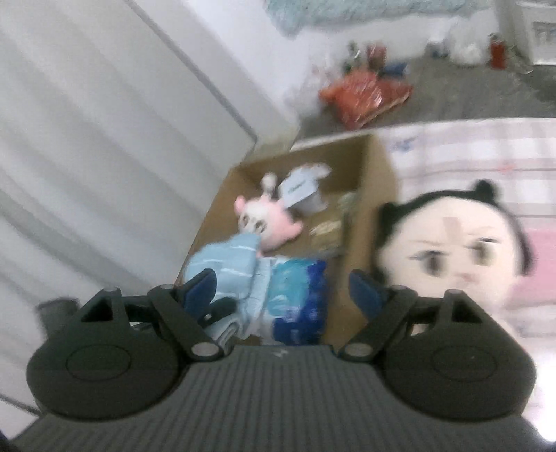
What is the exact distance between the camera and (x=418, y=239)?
207 mm

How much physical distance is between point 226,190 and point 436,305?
472mm

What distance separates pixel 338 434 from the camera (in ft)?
0.121

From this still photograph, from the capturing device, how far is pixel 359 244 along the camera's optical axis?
0.259m

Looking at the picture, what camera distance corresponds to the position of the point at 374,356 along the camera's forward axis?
2.35 inches

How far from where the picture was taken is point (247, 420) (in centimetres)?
4.1

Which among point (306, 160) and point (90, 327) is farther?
point (306, 160)

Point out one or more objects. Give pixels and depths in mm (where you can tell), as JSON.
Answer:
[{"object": "box", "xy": [371, 167], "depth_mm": 312}, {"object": "white curtain", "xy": [87, 139]}, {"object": "red snack bag", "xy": [364, 94], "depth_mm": 1188}, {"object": "pink checked cover", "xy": [486, 150], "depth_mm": 290}, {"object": "pink plush", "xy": [266, 217], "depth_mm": 417}, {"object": "blue cloth", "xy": [229, 264]}]

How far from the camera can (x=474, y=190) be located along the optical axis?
236 millimetres

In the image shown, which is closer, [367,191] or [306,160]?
[367,191]

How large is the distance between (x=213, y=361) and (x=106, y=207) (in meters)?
1.150

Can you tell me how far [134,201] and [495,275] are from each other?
1.233m

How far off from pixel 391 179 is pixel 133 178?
1.083m

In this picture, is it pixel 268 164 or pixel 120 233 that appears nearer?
pixel 268 164

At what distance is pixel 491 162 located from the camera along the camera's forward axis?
0.914 feet

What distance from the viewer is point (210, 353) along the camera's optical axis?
62 mm

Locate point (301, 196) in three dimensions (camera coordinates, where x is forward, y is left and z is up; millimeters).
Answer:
(415, -38, 39)

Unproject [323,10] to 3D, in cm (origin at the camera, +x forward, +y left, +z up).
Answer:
(110.0, -25.9, 118.6)
